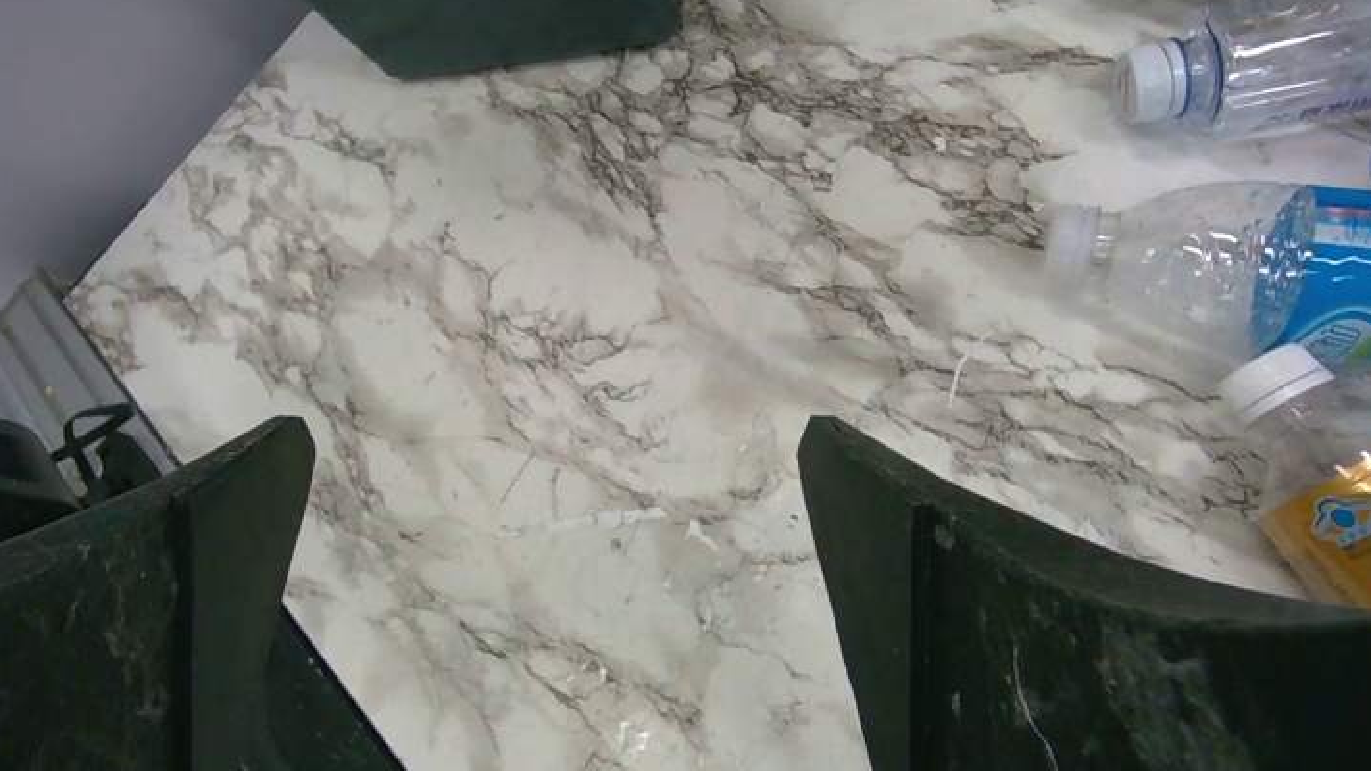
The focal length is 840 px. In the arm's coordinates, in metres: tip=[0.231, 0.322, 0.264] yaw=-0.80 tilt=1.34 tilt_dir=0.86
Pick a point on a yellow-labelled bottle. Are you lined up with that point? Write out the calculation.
Yellow-labelled bottle: at (1325, 479)
Going straight down, the gripper lands at: (786, 604)
Gap right in the picture ≈ 0.184 m
Gap up in the picture ≈ 0.020 m
Picture right, in the arm's axes = (cos(yaw), sin(yaw)) = (cos(-0.80), sin(-0.80)) = (0.697, -0.717)
Picture up, in the arm's axes = (-sin(yaw), cos(yaw)) = (0.717, 0.697)
Move = gap right × picture right + gap up × picture up = 0.184 × (0.697, -0.717) + 0.020 × (0.717, 0.697) = (0.143, -0.118) m
New position = tip + move = (0.231, 0.322) + (0.143, -0.118) = (0.374, 0.204) m
Length of the move = √(0.143² + (-0.118)²) = 0.185 m
Lined up (within 0.02 m)? 0.185 ≥ 0.02, so no
